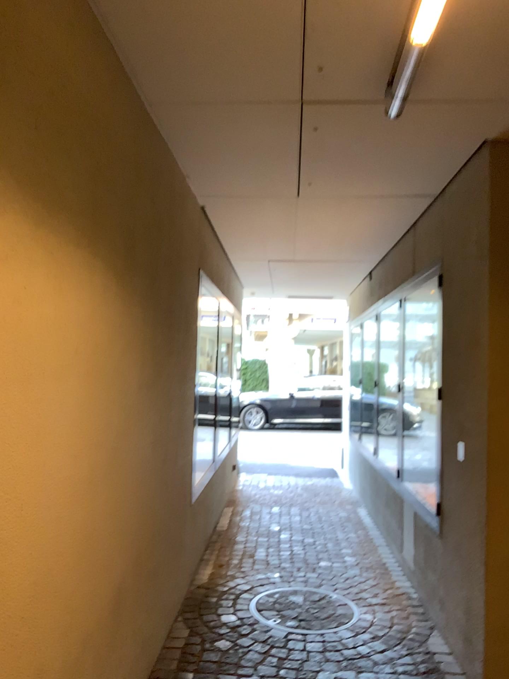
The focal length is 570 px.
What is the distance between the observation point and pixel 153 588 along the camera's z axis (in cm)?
278

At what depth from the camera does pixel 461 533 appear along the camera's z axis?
2.91 metres

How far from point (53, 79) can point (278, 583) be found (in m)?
3.38

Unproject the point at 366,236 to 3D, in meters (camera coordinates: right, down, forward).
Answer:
(0.91, -0.83, 4.68)

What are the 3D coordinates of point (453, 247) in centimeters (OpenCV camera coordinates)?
(107, -49, 307)

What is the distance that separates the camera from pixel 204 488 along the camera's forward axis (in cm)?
464

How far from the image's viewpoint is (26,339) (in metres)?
1.39

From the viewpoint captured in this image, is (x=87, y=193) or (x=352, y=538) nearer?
(x=87, y=193)

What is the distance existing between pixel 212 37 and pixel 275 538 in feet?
12.9

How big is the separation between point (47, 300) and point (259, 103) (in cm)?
134

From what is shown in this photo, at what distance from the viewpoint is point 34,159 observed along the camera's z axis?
1.42 m

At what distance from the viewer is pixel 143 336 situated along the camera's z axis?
2533mm

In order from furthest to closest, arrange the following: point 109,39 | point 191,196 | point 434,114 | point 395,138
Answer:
point 191,196, point 395,138, point 434,114, point 109,39

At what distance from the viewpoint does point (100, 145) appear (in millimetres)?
1905

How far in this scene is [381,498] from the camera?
15.9 ft

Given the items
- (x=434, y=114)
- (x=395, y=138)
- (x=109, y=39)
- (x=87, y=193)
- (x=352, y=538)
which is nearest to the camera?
(x=87, y=193)

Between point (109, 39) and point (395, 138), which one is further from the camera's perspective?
point (395, 138)

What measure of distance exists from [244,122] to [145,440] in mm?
1502

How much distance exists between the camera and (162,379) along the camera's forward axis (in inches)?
114

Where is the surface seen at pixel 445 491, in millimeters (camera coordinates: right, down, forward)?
(1058, 854, 3172)

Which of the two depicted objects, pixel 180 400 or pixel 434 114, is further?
pixel 180 400

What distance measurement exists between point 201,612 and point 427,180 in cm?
285

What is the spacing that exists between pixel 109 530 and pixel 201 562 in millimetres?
2323
